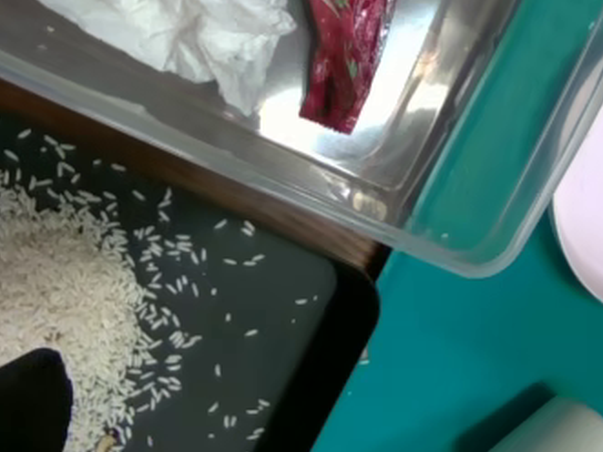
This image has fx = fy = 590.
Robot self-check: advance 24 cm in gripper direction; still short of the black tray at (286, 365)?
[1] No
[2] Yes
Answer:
1
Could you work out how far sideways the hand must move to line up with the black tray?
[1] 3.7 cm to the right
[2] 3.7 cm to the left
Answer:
2
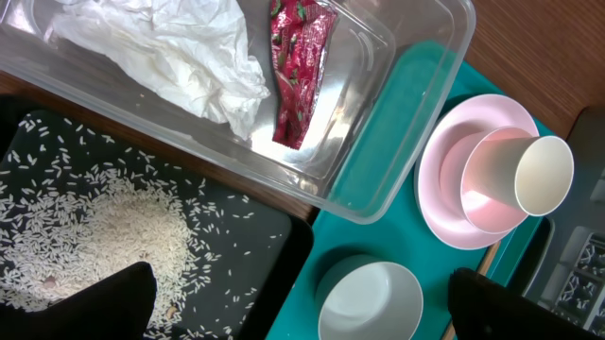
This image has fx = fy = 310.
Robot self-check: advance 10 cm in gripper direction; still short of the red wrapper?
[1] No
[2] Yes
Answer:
2
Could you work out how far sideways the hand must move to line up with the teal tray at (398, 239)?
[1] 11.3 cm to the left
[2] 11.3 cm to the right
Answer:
2
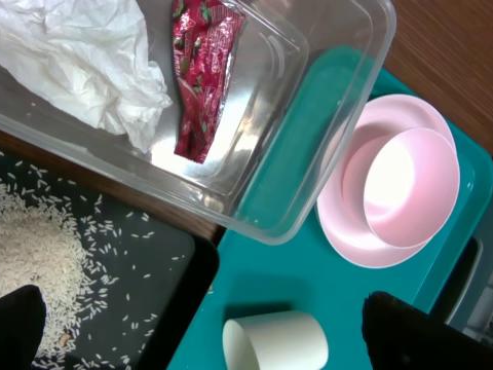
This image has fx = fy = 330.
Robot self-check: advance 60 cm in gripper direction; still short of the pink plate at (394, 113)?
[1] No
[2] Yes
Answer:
1
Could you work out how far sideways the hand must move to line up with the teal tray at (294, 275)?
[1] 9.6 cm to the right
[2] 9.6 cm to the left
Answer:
1
